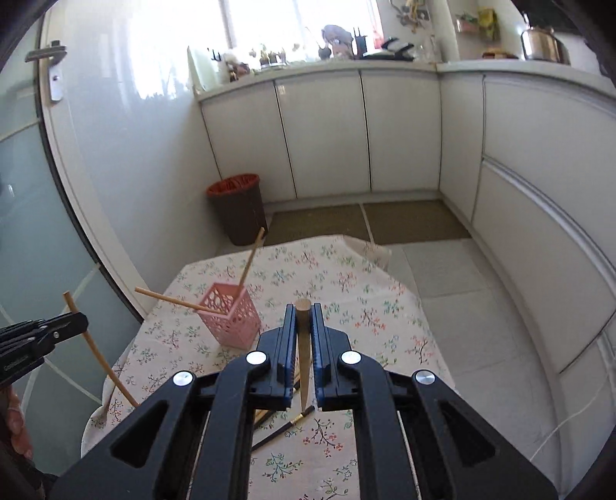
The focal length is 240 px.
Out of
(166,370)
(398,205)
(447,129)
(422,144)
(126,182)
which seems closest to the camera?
(166,370)

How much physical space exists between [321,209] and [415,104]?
30.32 inches

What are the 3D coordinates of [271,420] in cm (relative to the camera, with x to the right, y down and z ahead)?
(-4.8, 24.5, 28.5)

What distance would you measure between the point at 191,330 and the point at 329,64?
3.724ft

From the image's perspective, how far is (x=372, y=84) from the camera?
0.855m

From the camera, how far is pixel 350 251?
21.53 inches

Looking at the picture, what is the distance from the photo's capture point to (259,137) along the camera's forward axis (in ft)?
3.508

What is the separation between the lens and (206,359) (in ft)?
1.265

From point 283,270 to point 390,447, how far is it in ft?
1.669

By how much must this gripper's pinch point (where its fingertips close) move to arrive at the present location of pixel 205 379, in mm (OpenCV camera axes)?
(-34, 6, -62)

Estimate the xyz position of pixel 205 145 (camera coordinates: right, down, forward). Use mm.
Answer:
(-501, -557, 1050)

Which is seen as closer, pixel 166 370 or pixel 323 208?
pixel 166 370

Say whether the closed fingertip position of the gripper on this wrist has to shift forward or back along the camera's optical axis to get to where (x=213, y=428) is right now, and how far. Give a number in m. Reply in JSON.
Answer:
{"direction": "back", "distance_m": 0.087}

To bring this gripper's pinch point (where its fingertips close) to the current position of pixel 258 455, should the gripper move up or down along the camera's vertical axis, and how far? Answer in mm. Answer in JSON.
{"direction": "down", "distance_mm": 247}

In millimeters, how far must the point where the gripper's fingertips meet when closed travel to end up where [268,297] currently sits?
375

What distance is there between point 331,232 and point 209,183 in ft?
2.178

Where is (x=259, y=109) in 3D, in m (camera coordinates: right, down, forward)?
(-0.212, -0.698, 0.976)

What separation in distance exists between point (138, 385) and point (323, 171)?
1165 millimetres

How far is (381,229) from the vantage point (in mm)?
1080

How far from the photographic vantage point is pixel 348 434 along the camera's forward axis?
252 mm

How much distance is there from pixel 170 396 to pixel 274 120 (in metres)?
1.186

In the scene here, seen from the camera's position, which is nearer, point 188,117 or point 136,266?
point 136,266

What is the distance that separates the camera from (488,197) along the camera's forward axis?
2.228 ft

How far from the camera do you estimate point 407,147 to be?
3.380 feet

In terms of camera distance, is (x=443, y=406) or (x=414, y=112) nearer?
(x=443, y=406)

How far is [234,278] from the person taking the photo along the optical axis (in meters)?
0.554

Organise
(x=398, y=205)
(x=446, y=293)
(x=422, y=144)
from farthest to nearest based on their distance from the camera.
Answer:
(x=398, y=205) → (x=422, y=144) → (x=446, y=293)
